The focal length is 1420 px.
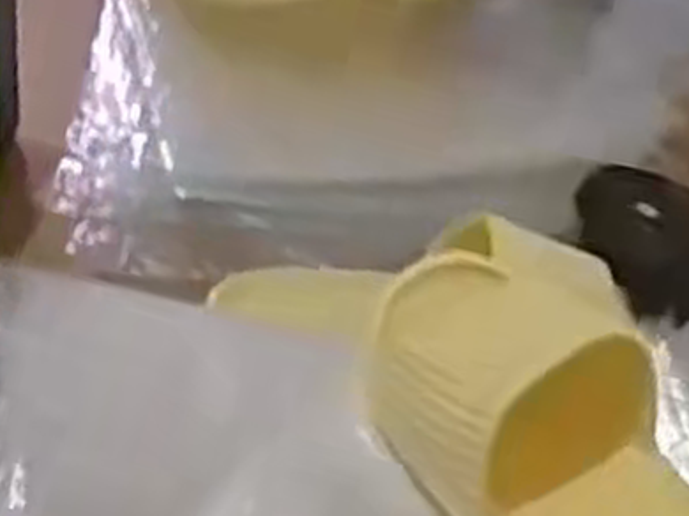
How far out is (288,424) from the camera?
0.61 metres

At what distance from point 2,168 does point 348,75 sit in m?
0.31

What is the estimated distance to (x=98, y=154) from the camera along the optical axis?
0.86 m

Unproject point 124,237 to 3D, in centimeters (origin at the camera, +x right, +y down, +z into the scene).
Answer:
(-12.3, -1.2, 79.3)

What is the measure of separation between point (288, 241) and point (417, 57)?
0.26 metres

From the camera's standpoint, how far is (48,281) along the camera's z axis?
61.7 cm

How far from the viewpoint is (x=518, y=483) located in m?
0.60

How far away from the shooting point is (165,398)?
59.9cm

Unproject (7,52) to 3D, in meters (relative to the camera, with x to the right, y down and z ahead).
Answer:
(-0.191, -0.117, 0.804)

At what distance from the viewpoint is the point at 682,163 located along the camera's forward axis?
38.15 inches

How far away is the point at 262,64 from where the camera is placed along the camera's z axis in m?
1.02

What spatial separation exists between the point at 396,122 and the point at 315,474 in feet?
1.65

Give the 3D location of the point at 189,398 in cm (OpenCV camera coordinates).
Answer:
(-6.6, 6.0, 60.5)

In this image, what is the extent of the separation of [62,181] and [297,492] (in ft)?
1.07

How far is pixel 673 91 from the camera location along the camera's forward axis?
0.96m

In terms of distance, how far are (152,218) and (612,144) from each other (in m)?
0.33

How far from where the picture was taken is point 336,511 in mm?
580

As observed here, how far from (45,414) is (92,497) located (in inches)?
1.61
